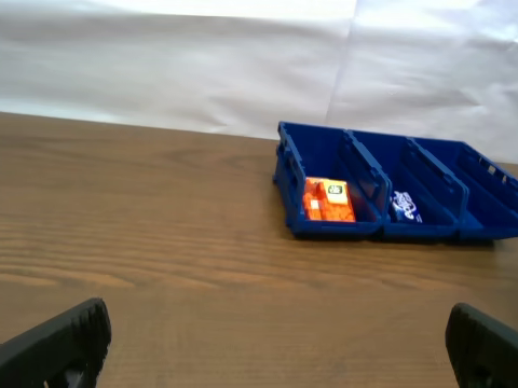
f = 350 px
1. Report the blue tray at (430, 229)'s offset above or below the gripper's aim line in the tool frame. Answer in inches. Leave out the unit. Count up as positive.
-5.5
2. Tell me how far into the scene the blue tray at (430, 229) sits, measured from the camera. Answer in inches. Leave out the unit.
15.8
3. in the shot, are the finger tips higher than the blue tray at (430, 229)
no
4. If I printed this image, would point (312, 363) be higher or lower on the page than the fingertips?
lower
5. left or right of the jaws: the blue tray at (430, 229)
right
